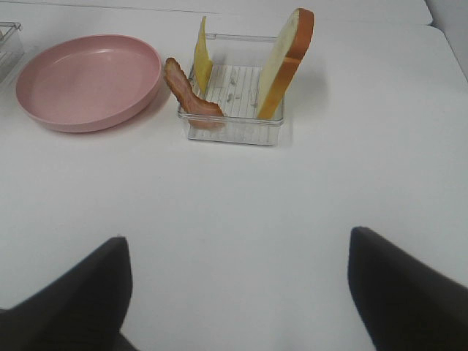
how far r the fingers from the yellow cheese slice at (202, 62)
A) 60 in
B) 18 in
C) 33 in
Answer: B
